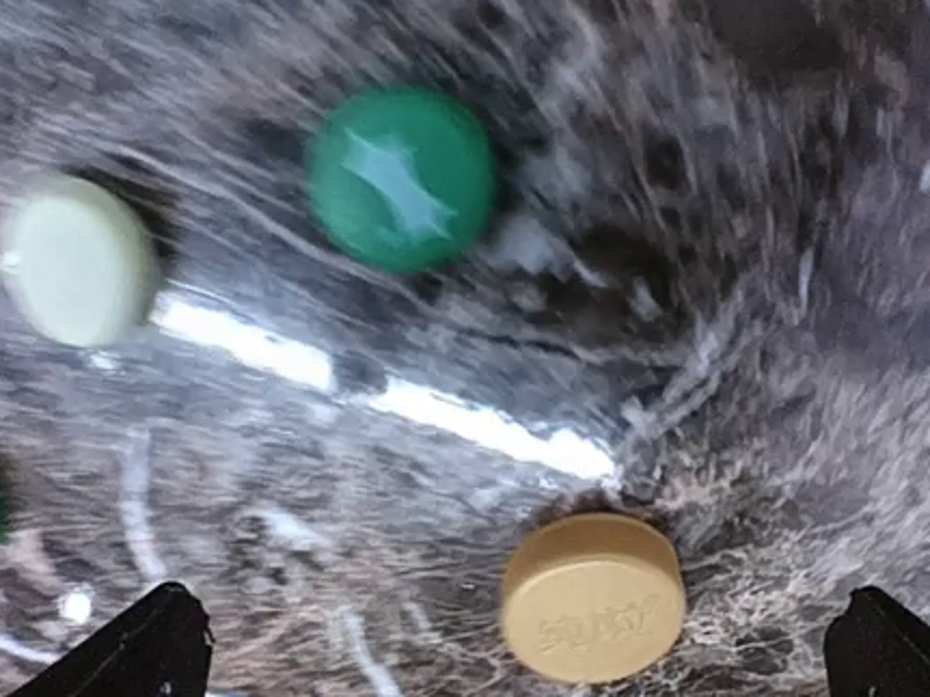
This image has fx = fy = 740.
In pixel coordinates with the origin at the top-left and y increasing downward, which has the larger y value: the green cap near (402, 171) or the tan cap near (594, 588)?
1: the tan cap
2: the green cap
1
A vertical line sweeps across the photo from right to left. Which does it reach last, the green cap near (402, 171) or the tan cap near (594, 588)?
1: the tan cap
2: the green cap
2
Would the tan cap near (594, 588) have to shift right in the image to move horizontally toward the green cap near (402, 171)?
1: no
2: yes
1
Suppose a haze effect is added that grows stronger toward the bottom of the picture; which of the tan cap near (594, 588) or the green cap near (402, 171) looks hazier?
1: the green cap
2: the tan cap
2
